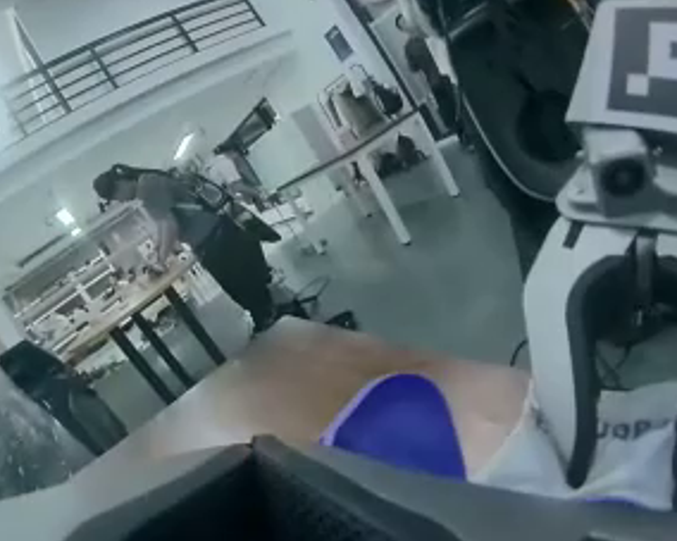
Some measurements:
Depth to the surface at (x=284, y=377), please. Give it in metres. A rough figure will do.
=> 0.3
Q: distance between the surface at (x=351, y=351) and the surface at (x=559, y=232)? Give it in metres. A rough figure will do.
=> 0.2
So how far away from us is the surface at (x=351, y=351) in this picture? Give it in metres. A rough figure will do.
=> 0.3
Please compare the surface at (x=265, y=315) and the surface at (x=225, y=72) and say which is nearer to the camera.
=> surface at (x=265, y=315)
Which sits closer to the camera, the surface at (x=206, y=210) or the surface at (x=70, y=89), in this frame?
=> surface at (x=206, y=210)
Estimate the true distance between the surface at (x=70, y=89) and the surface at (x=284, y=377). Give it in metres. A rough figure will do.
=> 5.2
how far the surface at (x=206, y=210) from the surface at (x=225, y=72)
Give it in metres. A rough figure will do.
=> 3.7
